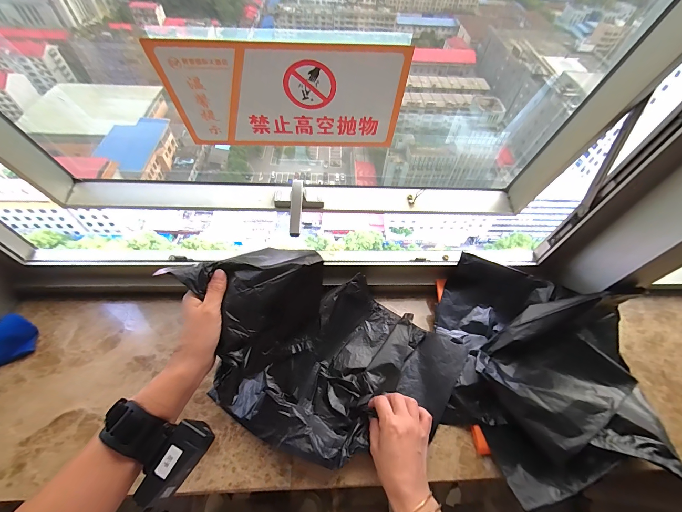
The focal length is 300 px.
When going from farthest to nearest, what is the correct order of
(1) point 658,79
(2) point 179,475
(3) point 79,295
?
(3) point 79,295
(1) point 658,79
(2) point 179,475

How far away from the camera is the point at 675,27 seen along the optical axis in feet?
1.069

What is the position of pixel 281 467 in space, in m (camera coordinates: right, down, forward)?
(-0.078, 0.277, 0.390)

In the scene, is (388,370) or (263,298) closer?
(263,298)

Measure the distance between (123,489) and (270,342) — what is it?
189 mm

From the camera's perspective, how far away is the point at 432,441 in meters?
0.419

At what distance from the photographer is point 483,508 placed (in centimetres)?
103.9

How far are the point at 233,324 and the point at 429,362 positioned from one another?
1.011 ft

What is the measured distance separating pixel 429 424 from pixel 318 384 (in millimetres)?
165

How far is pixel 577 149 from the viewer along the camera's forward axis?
0.449 metres

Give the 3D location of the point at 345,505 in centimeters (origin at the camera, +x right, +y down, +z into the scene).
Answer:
(1.8, 88.1, 105.5)

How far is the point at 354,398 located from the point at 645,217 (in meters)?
0.464

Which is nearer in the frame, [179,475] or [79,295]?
[179,475]

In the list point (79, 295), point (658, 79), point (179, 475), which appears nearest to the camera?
point (179, 475)

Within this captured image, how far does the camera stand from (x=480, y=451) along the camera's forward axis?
15.93 inches

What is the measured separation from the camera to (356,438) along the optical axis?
0.394m

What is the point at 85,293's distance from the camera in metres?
0.513

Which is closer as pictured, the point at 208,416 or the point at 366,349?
the point at 208,416

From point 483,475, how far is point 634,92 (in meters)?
0.523

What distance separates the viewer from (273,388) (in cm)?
41.0

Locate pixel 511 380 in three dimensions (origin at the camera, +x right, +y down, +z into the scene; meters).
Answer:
(0.241, 0.176, 0.421)

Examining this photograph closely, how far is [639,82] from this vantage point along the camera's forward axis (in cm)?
36.3

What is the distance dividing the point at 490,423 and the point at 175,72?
0.634m
